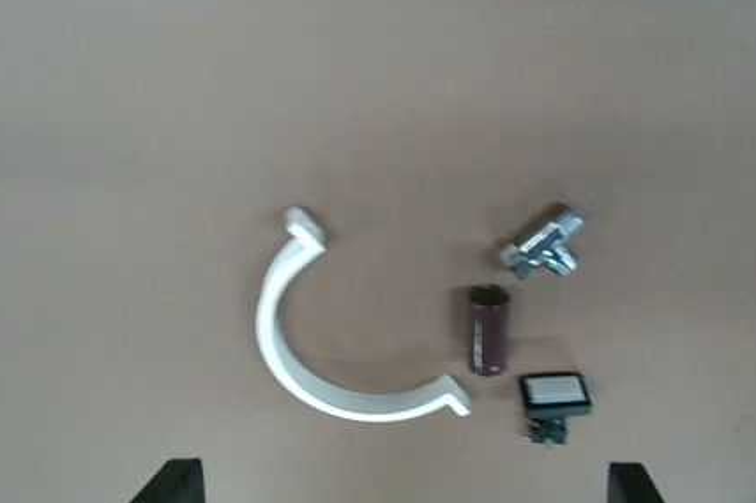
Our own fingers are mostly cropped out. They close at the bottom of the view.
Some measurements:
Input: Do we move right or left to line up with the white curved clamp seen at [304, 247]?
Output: left
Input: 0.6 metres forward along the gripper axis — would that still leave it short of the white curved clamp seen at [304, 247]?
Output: No.
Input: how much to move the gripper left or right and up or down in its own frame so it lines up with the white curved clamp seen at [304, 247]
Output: Left: 0.084 metres, up: 0.034 metres.
